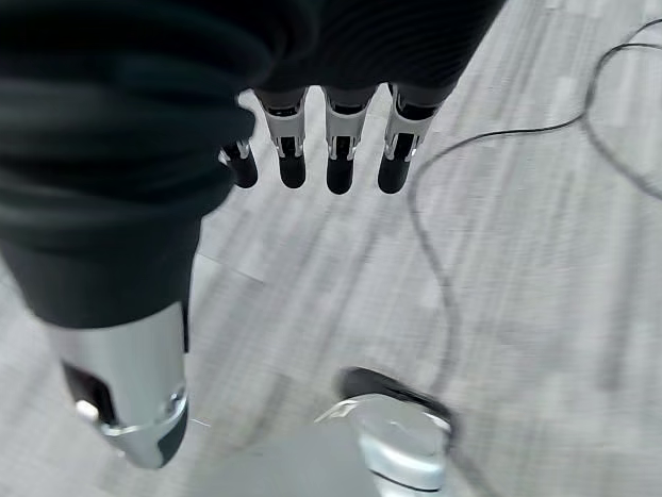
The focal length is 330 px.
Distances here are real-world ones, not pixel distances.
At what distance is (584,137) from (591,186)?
0.122 meters

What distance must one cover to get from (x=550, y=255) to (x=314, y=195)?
475 mm

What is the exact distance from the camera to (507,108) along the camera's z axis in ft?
2.632

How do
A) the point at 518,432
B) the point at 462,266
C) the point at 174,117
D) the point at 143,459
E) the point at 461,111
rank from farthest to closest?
1. the point at 461,111
2. the point at 462,266
3. the point at 518,432
4. the point at 143,459
5. the point at 174,117

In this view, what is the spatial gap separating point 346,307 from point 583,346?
16.11 inches

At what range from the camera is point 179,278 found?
68 millimetres

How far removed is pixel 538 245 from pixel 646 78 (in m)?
0.514

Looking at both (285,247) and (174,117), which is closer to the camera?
(174,117)

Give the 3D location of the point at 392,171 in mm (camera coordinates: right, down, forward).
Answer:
(32, -40, 179)

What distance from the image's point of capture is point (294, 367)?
0.605 m

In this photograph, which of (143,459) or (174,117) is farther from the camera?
(143,459)

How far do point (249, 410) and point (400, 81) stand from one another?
622 millimetres

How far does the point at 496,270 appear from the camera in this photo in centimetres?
64.9

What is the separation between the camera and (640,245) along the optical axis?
652 millimetres

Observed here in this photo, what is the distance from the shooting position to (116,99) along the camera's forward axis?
4.5cm

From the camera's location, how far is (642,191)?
0.693m

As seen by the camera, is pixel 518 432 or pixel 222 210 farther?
pixel 222 210

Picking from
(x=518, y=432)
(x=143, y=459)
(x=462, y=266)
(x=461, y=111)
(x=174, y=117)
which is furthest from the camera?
(x=461, y=111)

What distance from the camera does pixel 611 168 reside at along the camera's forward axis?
28.20 inches

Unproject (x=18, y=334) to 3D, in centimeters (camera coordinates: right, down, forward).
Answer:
(-69.4, 19.1, 70.7)

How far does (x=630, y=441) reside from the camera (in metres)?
0.537

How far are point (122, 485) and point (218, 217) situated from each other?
54.0cm

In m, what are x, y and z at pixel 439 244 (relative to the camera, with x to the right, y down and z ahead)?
(0.213, -0.008, 0.677)
